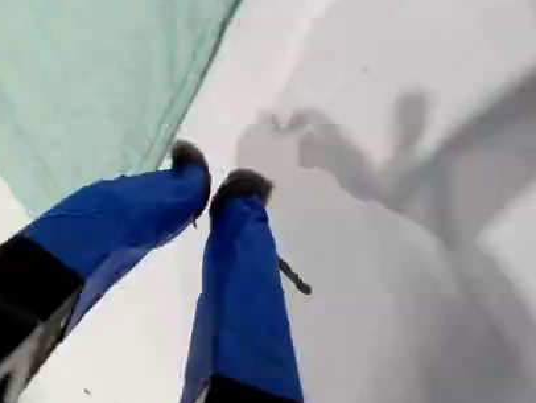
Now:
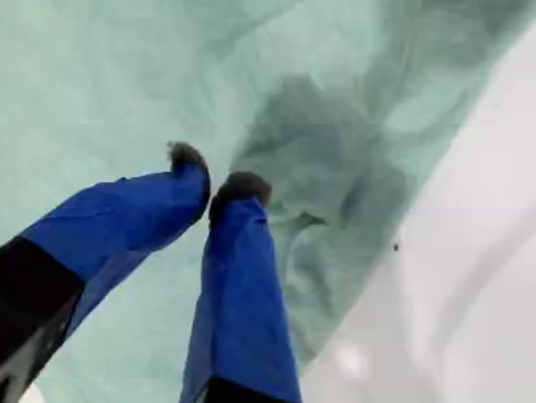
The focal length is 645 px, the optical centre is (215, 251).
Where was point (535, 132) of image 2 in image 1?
out of view
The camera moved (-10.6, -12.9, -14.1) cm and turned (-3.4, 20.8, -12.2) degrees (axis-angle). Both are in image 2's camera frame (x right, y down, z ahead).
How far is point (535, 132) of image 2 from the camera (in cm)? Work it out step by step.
Same point in image 1: out of view, so can't triangulate
Estimated depth ≈ 23.1 cm
